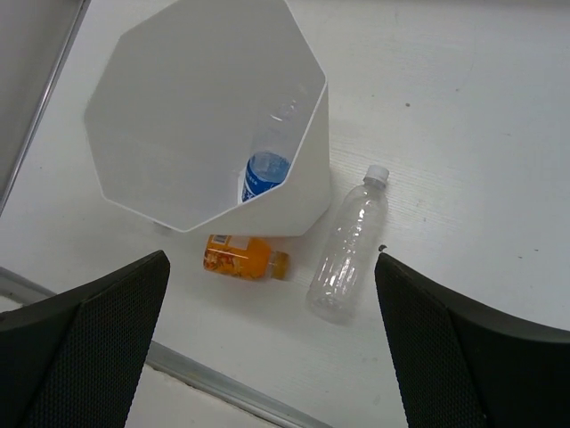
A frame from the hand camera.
depth to the bin @ (200, 117) - 43 centimetres.
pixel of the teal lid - Teal lid not visible.
camera proximity pixel (83, 325) vs pixel (183, 152) - Pixel (83, 325).
blue-label bottle pixel - (264, 170)
